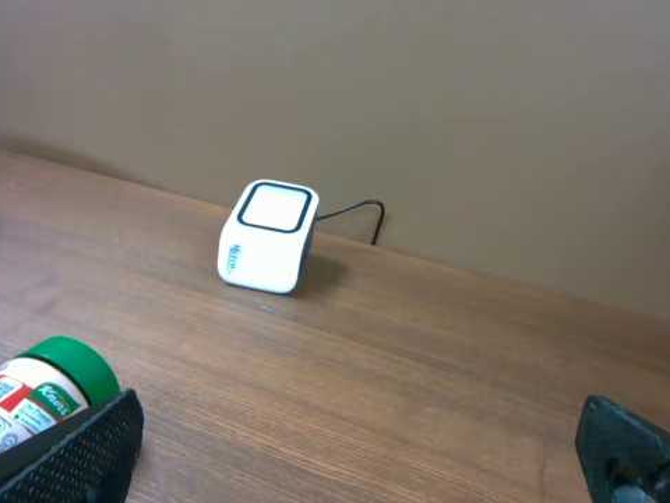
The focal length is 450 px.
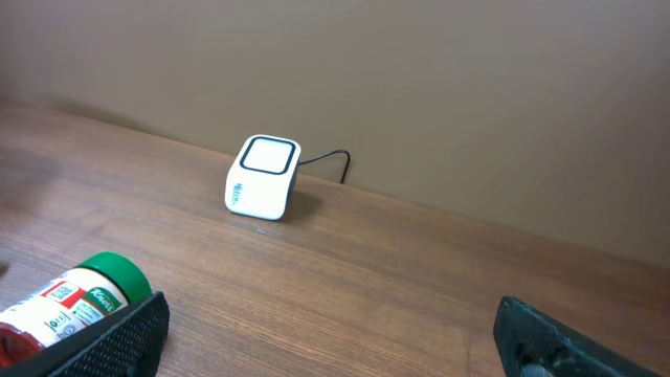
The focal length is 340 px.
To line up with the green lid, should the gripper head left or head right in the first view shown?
left
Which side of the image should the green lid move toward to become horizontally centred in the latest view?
right
